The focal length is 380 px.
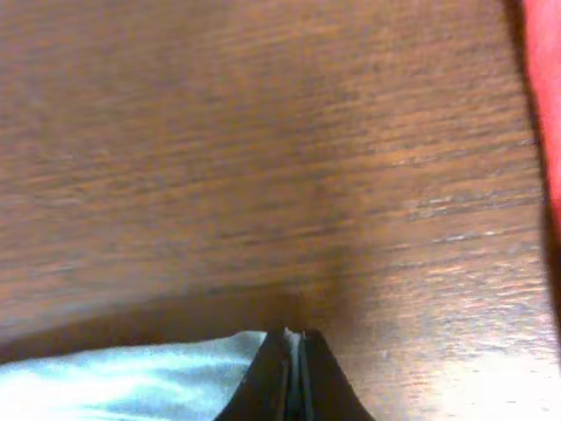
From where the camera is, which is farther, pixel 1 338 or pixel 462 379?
pixel 1 338

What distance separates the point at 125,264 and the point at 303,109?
6.9 centimetres

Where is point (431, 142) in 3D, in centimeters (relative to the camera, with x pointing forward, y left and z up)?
(9.9, -4.0, 1.8)

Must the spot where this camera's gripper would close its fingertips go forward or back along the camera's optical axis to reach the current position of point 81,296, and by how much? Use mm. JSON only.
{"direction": "forward", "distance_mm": 22}

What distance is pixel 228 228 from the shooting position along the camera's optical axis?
109mm

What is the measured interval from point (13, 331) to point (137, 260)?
4.8 cm

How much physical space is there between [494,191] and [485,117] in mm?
19

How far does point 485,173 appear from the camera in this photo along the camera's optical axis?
9.6 cm

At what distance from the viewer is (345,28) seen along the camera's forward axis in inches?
4.02

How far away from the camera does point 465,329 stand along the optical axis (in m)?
0.097

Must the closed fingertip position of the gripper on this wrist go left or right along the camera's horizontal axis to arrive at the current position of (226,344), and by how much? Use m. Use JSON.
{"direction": "left", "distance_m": 0.018}

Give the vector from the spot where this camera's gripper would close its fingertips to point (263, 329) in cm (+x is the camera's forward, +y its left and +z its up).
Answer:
(1.3, 0.8, 0.1)

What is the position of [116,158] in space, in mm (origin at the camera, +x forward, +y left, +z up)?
(114, 49, 16)

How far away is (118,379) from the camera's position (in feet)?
0.368

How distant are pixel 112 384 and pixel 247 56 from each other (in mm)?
103

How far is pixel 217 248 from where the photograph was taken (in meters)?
0.109

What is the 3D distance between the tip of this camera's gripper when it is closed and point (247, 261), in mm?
27

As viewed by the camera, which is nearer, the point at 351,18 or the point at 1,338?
the point at 351,18

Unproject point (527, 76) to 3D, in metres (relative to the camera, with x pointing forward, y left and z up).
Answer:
(0.094, -0.063, 0.034)

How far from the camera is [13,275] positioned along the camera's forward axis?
12.1 centimetres

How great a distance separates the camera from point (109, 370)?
11.2 centimetres

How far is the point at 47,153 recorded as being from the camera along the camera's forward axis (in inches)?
4.66

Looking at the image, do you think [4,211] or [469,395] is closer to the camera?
[469,395]

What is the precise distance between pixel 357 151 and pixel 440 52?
34 mm
